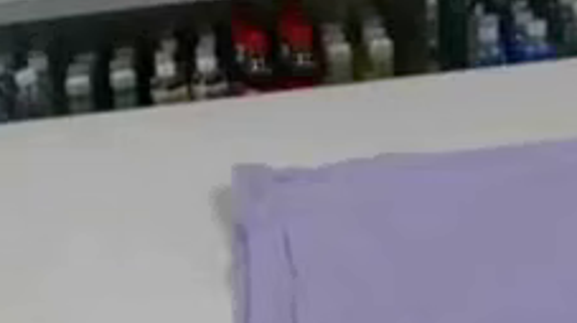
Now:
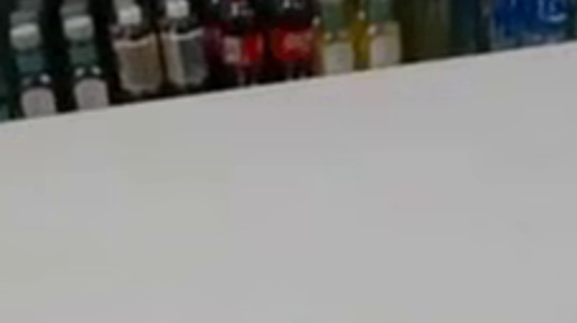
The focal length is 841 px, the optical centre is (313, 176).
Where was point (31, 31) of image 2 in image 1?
[84, 81]
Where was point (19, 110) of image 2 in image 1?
hidden
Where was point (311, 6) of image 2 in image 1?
[322, 64]
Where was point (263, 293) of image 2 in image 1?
[145, 215]
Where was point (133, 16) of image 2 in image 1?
[169, 70]
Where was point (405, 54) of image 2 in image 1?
hidden
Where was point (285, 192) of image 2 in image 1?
[180, 163]
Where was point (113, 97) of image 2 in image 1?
hidden
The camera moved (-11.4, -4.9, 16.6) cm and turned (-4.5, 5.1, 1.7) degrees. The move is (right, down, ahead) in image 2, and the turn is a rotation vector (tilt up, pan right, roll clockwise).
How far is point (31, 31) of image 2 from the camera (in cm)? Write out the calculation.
In image 1: (84, 81)
Lens distortion: small
Corrected for the turn = (84, 81) rotated by (4.5, -5.1, -1.7) degrees = (-6, 18)
Parallax in x = -6 - 31 = -37 px
Pixels from centre = -6 - 313 = -319 px
Depth = (focal length × move right - pixels from centre × move ahead) / parallax = (841 × (-11.4) - (-319) × 16.6) / (-37) = (-9587.4 - (-5295.4)) / (-37) = -4292 / (-37) = 116.0 cm
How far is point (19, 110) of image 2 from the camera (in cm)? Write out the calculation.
In image 1: hidden, so can't triangulate
Estimated depth ≈ 123.8 cm
